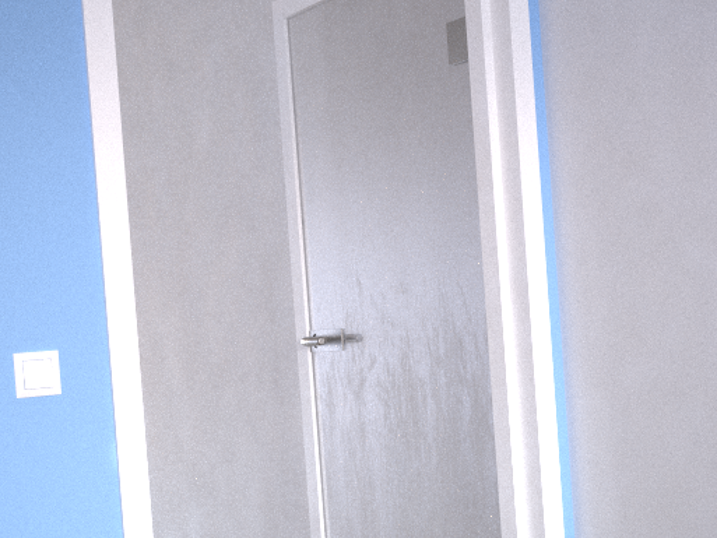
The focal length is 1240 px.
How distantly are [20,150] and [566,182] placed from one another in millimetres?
1205

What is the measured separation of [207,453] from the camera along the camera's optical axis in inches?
185

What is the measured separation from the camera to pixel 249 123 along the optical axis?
4.24 metres

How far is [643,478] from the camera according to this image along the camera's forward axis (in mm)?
2613

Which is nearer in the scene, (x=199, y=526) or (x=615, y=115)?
(x=615, y=115)

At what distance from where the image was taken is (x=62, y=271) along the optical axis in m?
2.28

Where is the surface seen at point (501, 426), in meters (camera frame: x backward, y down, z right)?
(-2.85, 0.37, 0.33)

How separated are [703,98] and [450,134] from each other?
28.4 inches

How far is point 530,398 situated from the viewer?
280 centimetres

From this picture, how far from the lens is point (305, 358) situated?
357 centimetres

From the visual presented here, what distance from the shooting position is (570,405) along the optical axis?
9.24ft

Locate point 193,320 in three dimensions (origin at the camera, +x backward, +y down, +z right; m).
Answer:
(-4.75, 0.20, -0.63)

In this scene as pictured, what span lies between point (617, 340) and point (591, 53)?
2.06 feet

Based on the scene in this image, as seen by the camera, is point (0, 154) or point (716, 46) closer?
point (0, 154)

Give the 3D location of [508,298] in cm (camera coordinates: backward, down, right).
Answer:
(-285, 7, 35)

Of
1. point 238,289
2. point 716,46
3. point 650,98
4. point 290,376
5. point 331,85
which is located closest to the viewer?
point 716,46

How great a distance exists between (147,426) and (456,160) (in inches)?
106

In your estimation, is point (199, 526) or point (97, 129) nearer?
point (97, 129)

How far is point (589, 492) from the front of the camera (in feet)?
9.09

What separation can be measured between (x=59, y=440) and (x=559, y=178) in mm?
1264

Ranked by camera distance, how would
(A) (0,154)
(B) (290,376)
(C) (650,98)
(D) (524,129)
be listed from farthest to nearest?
1. (B) (290,376)
2. (D) (524,129)
3. (C) (650,98)
4. (A) (0,154)

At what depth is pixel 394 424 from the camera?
3.23 metres

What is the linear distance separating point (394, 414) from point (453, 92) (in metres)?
0.85
